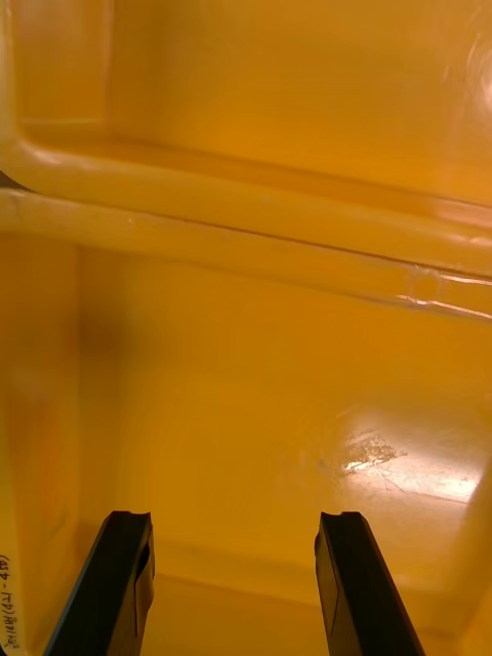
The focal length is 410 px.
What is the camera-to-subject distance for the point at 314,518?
10.76 inches

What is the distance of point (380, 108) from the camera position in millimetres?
174

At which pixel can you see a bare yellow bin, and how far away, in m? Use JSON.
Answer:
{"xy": [255, 390], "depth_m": 0.237}

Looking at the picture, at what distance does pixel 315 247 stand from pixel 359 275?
0.018m

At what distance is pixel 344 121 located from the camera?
0.177 m

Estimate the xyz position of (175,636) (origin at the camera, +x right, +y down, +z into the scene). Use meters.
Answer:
(-0.043, 0.217, 0.281)

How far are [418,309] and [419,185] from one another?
7.4 centimetres

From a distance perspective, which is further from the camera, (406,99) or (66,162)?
(406,99)

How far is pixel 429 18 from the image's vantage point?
159 millimetres

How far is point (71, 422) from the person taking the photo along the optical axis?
0.253 metres

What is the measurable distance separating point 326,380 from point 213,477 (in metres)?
0.102

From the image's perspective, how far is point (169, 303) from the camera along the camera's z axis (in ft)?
0.724

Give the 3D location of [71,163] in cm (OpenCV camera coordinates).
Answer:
(-5.4, -5.4, 13.2)

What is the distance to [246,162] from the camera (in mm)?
179

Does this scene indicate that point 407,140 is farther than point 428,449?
No

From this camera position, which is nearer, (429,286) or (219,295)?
(429,286)

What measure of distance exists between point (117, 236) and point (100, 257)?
0.262 feet

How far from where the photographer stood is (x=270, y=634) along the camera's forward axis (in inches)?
11.41
